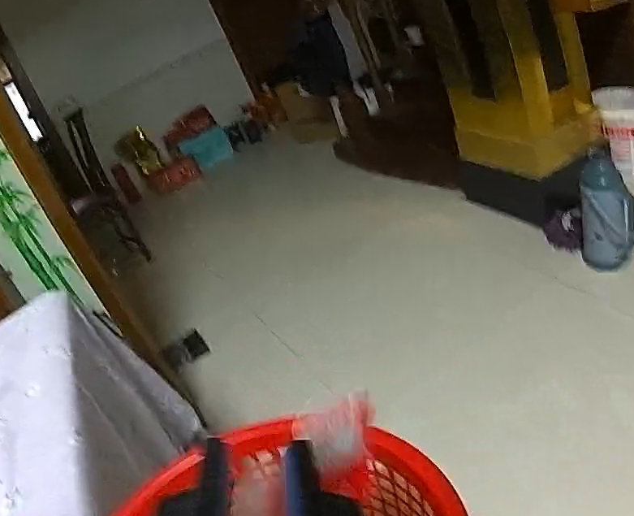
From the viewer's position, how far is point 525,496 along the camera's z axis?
948mm

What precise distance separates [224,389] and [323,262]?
29.42 inches

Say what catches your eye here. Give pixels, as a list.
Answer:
- red snack packet (341, 422)
- red mesh basket (422, 479)

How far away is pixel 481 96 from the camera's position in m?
1.76

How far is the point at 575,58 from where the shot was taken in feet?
5.39

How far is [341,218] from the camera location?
7.999 feet

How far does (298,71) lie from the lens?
10.550ft

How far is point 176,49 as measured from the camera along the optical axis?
14.041 feet

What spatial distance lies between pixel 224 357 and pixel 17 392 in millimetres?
1305

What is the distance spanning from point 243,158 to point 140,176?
3.294 feet

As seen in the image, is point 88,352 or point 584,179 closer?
point 88,352

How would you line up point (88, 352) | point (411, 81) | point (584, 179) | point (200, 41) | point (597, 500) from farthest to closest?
1. point (200, 41)
2. point (411, 81)
3. point (584, 179)
4. point (597, 500)
5. point (88, 352)

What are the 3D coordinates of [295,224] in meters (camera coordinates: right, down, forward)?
(-0.111, -0.171, 2.566)

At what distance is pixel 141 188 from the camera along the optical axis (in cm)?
428.9

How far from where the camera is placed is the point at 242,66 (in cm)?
459.3

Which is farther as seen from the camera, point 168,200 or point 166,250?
point 168,200

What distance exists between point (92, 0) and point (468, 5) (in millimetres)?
3642

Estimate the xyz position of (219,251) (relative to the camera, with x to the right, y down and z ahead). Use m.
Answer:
(-0.514, -0.037, 2.616)
